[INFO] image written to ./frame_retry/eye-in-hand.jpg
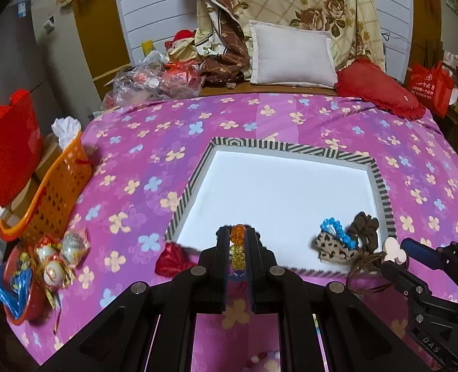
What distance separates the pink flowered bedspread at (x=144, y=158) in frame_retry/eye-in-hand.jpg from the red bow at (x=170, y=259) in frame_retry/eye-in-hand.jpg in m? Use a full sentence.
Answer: The pink flowered bedspread at (x=144, y=158) in frame_retry/eye-in-hand.jpg and the red bow at (x=170, y=259) in frame_retry/eye-in-hand.jpg are 0.277 metres apart.
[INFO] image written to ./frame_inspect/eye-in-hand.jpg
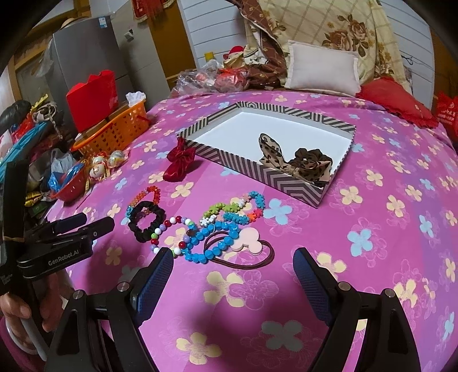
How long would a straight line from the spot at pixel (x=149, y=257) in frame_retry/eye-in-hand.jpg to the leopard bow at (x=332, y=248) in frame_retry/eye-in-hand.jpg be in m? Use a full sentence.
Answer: The leopard bow at (x=332, y=248) in frame_retry/eye-in-hand.jpg lies at a distance from the spot at pixel (x=149, y=257) in frame_retry/eye-in-hand.jpg of about 0.262 metres.
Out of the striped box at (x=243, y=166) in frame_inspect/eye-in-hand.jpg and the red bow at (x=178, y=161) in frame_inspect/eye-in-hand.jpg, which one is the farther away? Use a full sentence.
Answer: When the striped box at (x=243, y=166) in frame_inspect/eye-in-hand.jpg and the red bow at (x=178, y=161) in frame_inspect/eye-in-hand.jpg are compared by camera distance, the farther is the red bow.
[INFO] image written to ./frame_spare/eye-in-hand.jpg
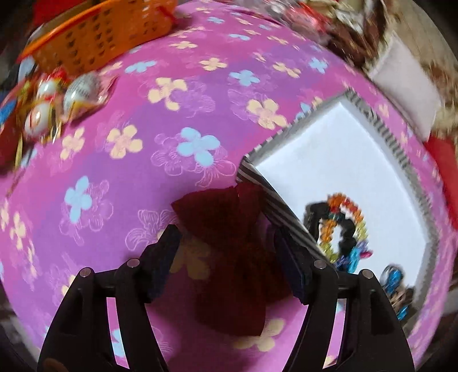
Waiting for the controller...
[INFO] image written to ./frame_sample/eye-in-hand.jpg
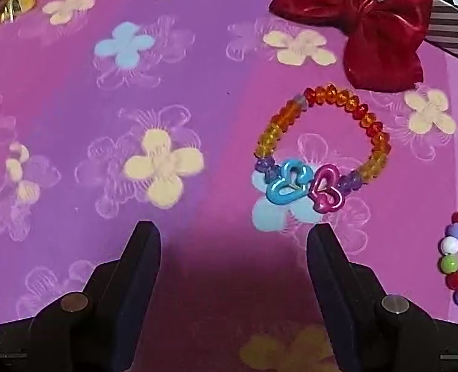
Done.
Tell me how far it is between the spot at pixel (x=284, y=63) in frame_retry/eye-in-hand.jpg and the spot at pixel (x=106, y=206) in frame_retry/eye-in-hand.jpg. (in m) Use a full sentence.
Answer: distance from the spot at pixel (x=284, y=63) in frame_retry/eye-in-hand.jpg to the spot at pixel (x=106, y=206) in frame_retry/eye-in-hand.jpg is roughly 0.828 metres
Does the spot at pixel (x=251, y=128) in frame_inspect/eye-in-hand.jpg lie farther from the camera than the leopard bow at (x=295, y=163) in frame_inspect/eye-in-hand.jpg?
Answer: Yes.
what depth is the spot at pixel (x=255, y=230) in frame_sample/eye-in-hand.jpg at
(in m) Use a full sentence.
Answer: Measured from the camera, the spot at pixel (x=255, y=230) in frame_sample/eye-in-hand.jpg is 0.168 metres away.
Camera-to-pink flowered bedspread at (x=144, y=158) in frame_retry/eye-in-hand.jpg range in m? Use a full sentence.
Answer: The pink flowered bedspread at (x=144, y=158) in frame_retry/eye-in-hand.jpg lies at roughly 0.427 metres from the camera.
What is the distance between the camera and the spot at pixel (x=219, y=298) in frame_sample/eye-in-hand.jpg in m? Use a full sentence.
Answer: Measured from the camera, the spot at pixel (x=219, y=298) in frame_sample/eye-in-hand.jpg is 0.154 metres away.
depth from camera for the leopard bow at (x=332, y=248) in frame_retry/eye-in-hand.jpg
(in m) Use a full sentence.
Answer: The photo places the leopard bow at (x=332, y=248) in frame_retry/eye-in-hand.jpg at a depth of 0.217 metres.
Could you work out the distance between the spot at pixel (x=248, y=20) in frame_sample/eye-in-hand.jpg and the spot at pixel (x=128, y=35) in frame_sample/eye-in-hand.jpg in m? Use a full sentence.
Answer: The 3D distance between the spot at pixel (x=248, y=20) in frame_sample/eye-in-hand.jpg and the spot at pixel (x=128, y=35) in frame_sample/eye-in-hand.jpg comes to 0.080 metres.
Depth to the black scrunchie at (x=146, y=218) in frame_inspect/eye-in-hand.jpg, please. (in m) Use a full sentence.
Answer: The distance between the lens and the black scrunchie at (x=146, y=218) in frame_inspect/eye-in-hand.jpg is 0.266 metres.
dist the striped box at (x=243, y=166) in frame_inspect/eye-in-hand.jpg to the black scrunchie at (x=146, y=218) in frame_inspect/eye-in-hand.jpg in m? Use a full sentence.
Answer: In the real scene, the striped box at (x=243, y=166) in frame_inspect/eye-in-hand.jpg and the black scrunchie at (x=146, y=218) in frame_inspect/eye-in-hand.jpg are separated by 0.178 metres, point to point.
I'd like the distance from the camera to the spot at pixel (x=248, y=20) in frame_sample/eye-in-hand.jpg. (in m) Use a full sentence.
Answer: The spot at pixel (x=248, y=20) in frame_sample/eye-in-hand.jpg lies at roughly 0.230 metres from the camera.
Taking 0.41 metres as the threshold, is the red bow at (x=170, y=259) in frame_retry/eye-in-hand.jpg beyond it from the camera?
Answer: No.
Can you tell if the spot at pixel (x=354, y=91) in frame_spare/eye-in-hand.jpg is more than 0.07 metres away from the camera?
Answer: Yes.
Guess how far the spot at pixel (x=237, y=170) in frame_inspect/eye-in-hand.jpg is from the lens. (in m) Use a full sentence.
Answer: The spot at pixel (x=237, y=170) in frame_inspect/eye-in-hand.jpg appears at a camera distance of 0.285 metres.
